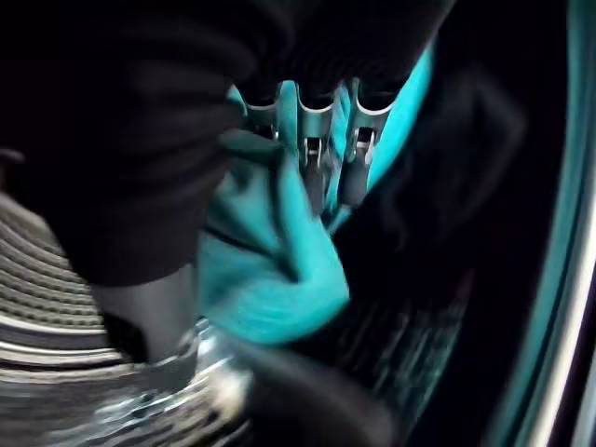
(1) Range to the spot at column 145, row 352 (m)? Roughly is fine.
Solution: I'd say 0.07 metres.
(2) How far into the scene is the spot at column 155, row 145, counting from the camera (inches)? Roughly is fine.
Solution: I'd estimate 2 inches.
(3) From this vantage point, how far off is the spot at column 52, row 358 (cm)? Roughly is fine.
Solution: Roughly 12 centimetres from the viewpoint.
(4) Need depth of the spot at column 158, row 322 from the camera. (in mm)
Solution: The spot at column 158, row 322 sits about 65 millimetres away.
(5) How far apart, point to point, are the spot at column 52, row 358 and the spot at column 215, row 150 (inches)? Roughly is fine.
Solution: That's roughly 5 inches.
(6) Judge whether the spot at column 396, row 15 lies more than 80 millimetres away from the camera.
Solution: no
